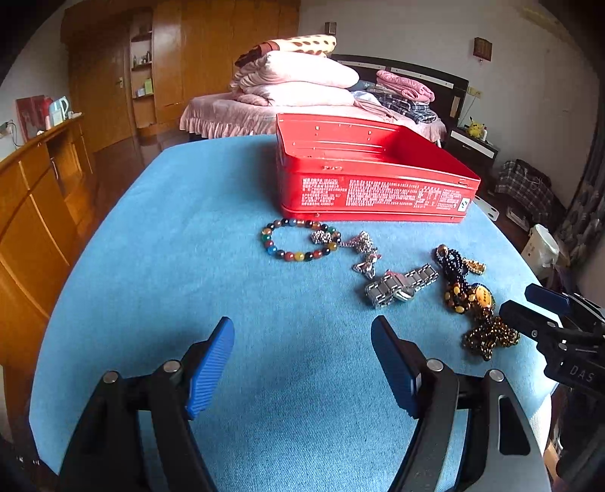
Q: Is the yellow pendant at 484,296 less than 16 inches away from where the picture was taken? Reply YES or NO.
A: YES
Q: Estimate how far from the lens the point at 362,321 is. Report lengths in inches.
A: 6.2
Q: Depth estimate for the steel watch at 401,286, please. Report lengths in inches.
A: 6.3
